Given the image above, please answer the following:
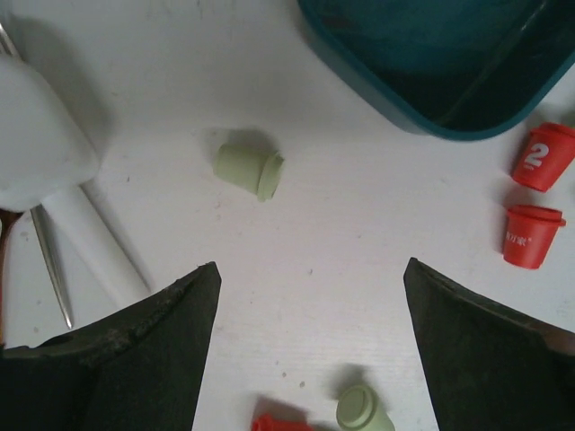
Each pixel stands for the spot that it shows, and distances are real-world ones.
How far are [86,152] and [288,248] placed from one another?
151 millimetres

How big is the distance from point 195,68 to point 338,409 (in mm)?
271

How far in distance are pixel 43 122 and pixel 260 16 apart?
0.15m

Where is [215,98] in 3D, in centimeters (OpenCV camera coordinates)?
(-5.1, -8.4, 24.7)

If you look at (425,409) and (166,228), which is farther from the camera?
(425,409)

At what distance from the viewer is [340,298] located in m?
0.27

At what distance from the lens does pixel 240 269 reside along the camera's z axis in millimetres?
263

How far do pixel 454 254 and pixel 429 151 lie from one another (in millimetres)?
82

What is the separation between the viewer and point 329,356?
27.4cm

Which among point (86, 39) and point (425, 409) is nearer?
point (86, 39)

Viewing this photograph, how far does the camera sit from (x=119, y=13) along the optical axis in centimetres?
23.7

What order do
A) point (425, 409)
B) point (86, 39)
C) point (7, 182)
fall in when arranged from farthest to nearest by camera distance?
point (425, 409) > point (86, 39) > point (7, 182)

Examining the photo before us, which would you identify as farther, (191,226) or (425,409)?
(425,409)

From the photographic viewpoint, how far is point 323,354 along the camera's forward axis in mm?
274

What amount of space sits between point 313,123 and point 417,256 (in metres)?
0.13

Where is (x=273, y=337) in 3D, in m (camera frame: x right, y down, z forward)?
(-0.011, 0.092, 0.270)

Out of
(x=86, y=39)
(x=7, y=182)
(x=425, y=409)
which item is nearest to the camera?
(x=7, y=182)

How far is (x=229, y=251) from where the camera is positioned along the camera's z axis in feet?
0.86

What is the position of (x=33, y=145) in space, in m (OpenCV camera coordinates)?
(-0.145, -0.040, 0.198)

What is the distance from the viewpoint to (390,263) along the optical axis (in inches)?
10.56

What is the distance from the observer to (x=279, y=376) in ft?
0.90

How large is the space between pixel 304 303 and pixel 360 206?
0.08m

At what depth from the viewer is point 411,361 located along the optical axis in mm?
278
